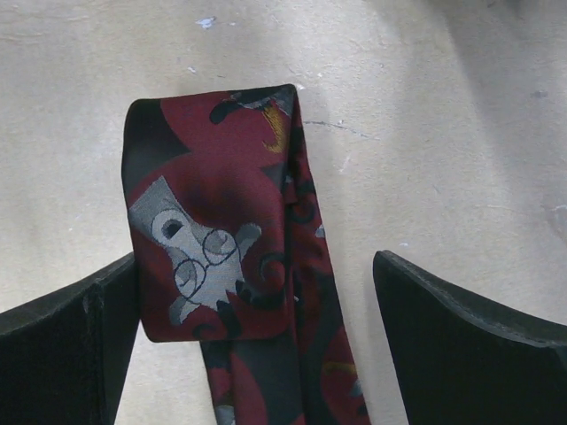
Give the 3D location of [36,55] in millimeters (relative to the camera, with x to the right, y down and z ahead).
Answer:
(-119, -76, 179)

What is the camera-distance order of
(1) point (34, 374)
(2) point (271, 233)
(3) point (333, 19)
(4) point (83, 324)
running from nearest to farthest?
1. (1) point (34, 374)
2. (4) point (83, 324)
3. (2) point (271, 233)
4. (3) point (333, 19)

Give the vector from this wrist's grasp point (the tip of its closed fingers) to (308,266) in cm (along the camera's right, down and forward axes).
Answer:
(2.0, 0.6, 2.0)

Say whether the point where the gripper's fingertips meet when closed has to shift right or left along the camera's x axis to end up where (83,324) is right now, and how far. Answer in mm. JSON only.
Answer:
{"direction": "left", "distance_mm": 41}

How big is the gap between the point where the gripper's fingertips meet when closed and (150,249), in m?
0.042

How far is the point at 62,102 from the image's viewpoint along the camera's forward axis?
0.180 m

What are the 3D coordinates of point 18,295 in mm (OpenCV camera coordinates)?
(-132, 41, 182)

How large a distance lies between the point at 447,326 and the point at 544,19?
163 mm

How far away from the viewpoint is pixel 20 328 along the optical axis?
7.3 centimetres

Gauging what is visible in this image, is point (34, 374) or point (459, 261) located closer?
point (34, 374)

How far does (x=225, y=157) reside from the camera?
0.126 m

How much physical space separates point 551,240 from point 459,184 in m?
0.050

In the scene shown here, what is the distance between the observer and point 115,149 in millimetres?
180

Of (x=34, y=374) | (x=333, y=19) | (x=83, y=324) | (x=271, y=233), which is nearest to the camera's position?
(x=34, y=374)

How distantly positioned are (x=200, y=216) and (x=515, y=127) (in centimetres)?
14.9

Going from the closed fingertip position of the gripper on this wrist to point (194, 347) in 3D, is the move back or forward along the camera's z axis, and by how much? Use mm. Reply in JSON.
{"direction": "forward", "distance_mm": 33}

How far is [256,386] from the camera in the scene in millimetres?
154

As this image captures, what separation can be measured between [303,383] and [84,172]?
0.143m

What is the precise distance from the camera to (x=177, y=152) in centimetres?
12.7

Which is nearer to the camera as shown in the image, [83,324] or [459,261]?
[83,324]

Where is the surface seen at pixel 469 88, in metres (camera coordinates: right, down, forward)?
(0.085, -0.057, 0.180)

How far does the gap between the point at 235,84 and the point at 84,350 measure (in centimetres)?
13.0

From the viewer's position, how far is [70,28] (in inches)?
7.04

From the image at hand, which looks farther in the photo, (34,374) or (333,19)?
(333,19)

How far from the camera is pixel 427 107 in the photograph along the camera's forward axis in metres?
0.180

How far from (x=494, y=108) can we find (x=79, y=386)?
0.194 metres

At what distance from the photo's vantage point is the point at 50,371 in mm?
79
